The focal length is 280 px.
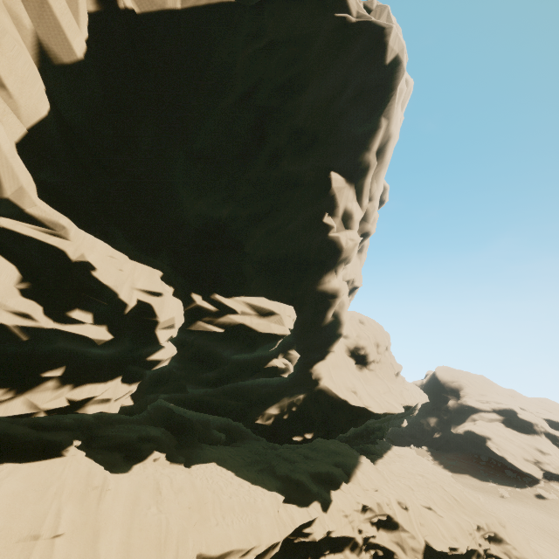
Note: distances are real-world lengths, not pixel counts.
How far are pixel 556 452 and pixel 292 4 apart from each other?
77.4 metres

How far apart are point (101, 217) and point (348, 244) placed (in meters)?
15.8

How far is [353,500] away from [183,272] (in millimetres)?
18417

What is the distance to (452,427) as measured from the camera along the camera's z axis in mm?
62781

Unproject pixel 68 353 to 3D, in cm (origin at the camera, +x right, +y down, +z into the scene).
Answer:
(-786, 275, 1041)

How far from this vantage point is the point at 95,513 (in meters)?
9.76

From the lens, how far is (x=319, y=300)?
2156 cm

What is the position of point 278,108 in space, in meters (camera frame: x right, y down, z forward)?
(-0.08, -10.24, 16.77)

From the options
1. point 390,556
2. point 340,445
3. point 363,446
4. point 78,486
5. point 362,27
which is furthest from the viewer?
point 363,446

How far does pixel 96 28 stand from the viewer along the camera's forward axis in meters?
11.0

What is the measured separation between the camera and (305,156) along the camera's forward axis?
1847 centimetres

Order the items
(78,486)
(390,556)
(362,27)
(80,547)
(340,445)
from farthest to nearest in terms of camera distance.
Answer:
(340,445)
(390,556)
(362,27)
(78,486)
(80,547)

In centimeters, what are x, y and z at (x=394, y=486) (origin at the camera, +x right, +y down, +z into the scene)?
(873, 1577, 2125)

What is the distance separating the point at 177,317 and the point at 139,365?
305 centimetres

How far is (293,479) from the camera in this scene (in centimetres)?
1894

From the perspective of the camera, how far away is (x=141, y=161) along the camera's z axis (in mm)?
14766

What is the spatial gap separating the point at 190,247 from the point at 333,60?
14.0m

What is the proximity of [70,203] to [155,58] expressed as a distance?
7.87m

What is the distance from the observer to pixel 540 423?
56281 millimetres

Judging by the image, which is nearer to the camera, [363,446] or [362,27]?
[362,27]

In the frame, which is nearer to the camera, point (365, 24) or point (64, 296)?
point (64, 296)

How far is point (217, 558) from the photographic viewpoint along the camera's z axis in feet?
38.3
